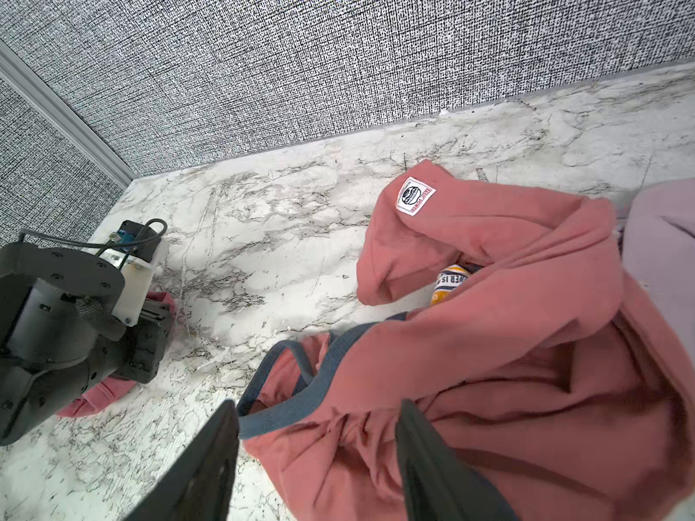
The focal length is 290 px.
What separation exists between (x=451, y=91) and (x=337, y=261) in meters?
0.325

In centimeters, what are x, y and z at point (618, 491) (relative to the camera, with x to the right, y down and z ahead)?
(12.4, 10.0, 15.2)

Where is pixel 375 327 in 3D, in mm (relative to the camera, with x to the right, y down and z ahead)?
(16, 39, 189)

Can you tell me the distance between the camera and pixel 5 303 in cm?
15.3

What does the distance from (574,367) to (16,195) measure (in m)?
0.914

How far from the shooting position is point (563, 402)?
0.557 ft

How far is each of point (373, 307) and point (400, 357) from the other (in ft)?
0.523

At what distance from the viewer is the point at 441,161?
16.34 inches

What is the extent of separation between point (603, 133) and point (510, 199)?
8.09 inches

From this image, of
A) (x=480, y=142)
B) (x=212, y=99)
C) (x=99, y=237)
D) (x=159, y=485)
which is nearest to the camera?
(x=159, y=485)

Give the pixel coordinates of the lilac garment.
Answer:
(682,253)

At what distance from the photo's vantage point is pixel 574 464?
0.520 feet

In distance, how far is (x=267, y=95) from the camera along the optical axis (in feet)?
1.688

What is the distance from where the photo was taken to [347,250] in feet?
1.253

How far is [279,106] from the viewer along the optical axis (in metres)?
0.529

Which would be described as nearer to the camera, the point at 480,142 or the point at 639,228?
the point at 639,228

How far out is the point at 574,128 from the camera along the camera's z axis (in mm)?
377

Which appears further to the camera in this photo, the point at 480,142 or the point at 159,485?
the point at 480,142
